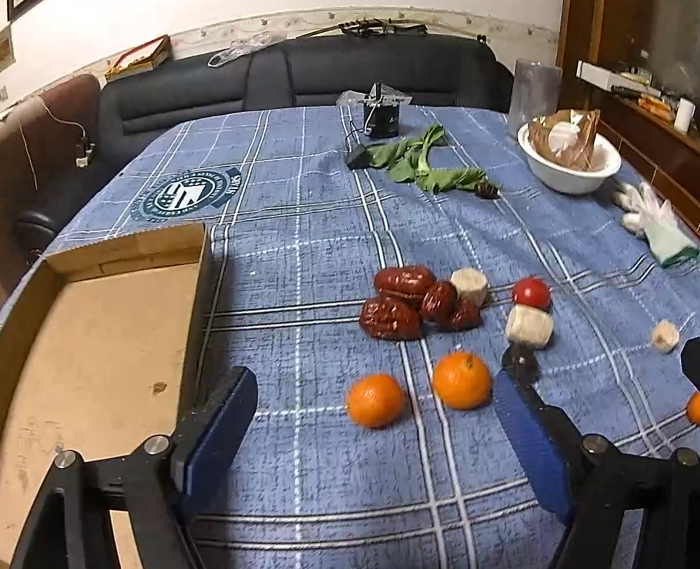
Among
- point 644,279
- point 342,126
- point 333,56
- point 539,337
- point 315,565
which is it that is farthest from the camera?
point 333,56

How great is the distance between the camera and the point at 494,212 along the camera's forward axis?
0.35 metres

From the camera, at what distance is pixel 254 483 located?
171 mm

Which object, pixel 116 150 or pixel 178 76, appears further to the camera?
pixel 116 150

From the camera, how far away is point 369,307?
0.24 meters

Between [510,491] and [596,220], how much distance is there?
1.089 feet

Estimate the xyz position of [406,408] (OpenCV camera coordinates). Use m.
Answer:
(0.033, 0.075, 0.205)

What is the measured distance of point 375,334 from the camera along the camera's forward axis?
241mm

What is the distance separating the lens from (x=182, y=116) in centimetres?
123.7

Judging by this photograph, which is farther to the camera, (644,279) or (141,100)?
(141,100)

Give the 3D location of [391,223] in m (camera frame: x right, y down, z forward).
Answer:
(0.041, -0.060, 0.342)

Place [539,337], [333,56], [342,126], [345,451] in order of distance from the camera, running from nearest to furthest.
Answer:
[345,451] → [539,337] → [342,126] → [333,56]

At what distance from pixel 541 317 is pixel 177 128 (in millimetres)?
686

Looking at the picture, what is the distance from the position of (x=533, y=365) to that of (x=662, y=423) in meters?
0.12

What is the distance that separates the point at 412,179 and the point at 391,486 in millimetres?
338

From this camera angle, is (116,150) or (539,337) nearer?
(539,337)

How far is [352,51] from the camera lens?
113.8cm

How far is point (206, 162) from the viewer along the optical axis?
0.49 metres

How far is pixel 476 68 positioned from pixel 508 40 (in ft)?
1.15

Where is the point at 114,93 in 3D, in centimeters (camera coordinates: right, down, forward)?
(-109.5, -84.7, 118.1)

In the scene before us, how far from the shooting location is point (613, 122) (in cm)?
76.2

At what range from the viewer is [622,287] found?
0.27 meters

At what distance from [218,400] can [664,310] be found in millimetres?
360
